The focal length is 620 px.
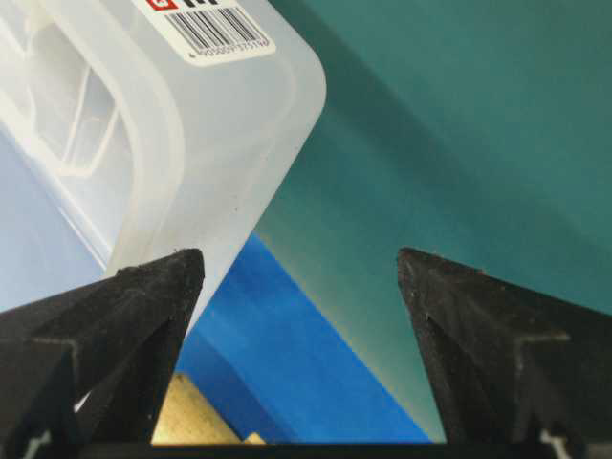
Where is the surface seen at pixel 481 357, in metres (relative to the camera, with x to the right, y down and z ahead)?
(0.030, 0.020, 0.103)

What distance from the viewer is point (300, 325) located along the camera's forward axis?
1.199 feet

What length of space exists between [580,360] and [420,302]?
5.7cm

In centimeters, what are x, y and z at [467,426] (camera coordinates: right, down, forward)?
(3.1, 3.5, 11.6)

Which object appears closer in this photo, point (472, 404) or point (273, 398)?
point (472, 404)

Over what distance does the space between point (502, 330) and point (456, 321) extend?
0.020m

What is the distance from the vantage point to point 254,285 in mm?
373

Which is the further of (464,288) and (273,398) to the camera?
(273,398)

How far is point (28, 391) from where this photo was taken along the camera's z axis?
78 mm

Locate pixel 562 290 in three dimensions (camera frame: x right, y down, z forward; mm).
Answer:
(102, 20, 244)

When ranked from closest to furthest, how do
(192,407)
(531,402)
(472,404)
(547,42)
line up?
(531,402) → (472,404) → (547,42) → (192,407)

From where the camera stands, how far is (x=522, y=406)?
88mm

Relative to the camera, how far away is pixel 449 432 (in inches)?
4.79

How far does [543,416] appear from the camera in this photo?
0.268ft

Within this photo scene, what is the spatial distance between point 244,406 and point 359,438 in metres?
0.065

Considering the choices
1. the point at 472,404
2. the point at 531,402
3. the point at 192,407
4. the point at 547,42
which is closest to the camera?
the point at 531,402

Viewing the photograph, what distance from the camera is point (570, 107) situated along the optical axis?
0.677ft

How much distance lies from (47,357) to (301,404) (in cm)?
27.4

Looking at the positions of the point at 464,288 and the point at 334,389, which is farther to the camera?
the point at 334,389

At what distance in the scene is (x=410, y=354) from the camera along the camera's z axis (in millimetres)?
337

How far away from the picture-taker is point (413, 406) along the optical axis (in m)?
0.349

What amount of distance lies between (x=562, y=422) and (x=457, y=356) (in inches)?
1.95

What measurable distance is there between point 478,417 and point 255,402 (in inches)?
9.41
